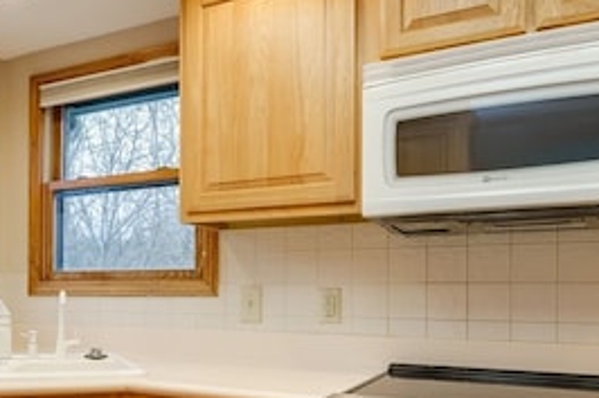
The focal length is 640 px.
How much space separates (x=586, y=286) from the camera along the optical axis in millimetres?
1975

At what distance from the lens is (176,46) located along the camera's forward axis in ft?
8.02

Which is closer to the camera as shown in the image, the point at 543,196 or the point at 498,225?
the point at 543,196

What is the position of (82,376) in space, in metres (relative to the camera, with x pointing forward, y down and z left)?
(1.70, 0.50, 0.61)

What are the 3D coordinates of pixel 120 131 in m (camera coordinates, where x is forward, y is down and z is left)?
(2.60, -0.28, 0.73)

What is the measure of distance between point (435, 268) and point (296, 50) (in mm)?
774

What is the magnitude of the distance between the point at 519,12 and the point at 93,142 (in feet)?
5.23

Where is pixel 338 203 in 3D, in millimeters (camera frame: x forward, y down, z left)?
(1872, 21, -93)

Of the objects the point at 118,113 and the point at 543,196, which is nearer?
the point at 543,196

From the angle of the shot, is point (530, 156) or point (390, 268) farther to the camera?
point (390, 268)

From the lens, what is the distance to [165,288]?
2367mm

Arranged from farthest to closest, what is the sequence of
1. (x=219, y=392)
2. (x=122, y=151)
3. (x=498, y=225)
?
(x=122, y=151) → (x=498, y=225) → (x=219, y=392)

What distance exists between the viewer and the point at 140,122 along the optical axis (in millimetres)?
2576

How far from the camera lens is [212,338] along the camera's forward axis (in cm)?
227

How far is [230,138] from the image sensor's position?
6.54 ft

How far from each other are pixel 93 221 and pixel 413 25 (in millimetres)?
1417

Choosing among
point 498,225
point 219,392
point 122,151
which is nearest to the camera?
point 219,392

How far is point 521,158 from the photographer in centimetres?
171

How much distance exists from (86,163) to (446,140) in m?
1.49

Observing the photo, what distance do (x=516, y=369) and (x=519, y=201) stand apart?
0.57m

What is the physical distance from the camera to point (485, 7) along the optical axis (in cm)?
183

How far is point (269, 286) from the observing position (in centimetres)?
225

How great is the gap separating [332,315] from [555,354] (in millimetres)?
625
